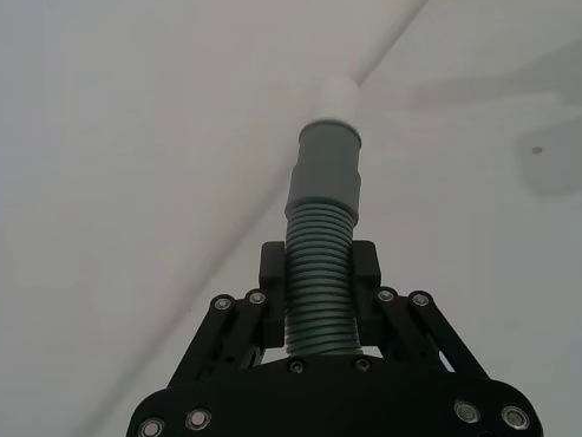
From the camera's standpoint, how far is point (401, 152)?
33.1 centimetres

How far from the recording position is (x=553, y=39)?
34.2 centimetres

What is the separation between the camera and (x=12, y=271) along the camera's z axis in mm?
325

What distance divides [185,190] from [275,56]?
13.7cm

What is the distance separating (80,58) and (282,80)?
16.4cm

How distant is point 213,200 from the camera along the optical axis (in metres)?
0.399

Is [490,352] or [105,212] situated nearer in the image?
[490,352]

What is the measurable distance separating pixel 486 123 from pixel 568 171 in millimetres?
67

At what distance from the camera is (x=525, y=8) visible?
0.377 meters

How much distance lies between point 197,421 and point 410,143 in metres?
0.272

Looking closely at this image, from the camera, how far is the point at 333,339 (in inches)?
5.82

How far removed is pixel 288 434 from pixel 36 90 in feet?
0.945

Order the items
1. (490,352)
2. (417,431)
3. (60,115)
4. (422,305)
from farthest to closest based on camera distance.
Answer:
(60,115) > (490,352) > (422,305) > (417,431)

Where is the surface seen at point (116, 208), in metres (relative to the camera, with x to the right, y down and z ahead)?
(-0.132, -0.008, 0.355)

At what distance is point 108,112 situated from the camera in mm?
330

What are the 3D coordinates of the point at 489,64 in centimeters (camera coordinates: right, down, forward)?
(15.4, -11.9, 35.1)

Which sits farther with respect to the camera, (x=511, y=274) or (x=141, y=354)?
(x=141, y=354)

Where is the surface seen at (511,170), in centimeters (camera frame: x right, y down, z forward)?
(13.7, -3.0, 28.2)

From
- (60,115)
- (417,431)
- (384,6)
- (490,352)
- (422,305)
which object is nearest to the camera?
(417,431)

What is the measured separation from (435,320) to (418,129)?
228 mm

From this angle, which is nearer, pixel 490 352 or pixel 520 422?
pixel 520 422

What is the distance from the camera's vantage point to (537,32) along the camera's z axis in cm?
35.2

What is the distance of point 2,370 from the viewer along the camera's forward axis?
0.337 meters
